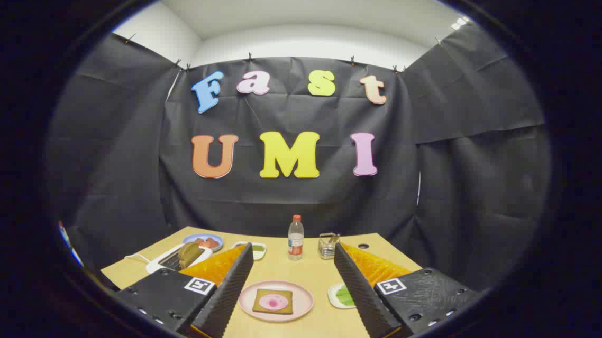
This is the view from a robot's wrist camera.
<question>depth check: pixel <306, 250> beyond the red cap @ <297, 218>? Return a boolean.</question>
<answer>True</answer>
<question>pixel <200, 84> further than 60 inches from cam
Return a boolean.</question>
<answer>False</answer>
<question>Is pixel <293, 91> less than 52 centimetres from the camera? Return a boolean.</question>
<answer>False</answer>
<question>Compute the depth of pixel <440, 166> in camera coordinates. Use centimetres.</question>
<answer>~76.5 centimetres</answer>
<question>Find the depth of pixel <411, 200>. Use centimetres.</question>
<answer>~93.3 centimetres</answer>
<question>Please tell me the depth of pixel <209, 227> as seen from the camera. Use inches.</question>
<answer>~36.1 inches</answer>
